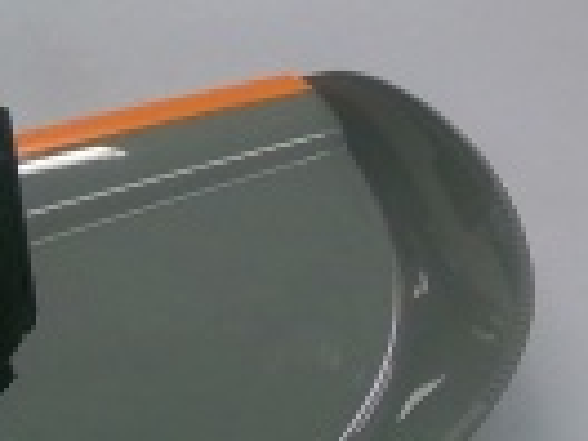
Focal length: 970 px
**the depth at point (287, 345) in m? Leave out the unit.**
0.218

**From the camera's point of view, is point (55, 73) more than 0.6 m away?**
No.

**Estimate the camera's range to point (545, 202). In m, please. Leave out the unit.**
0.270

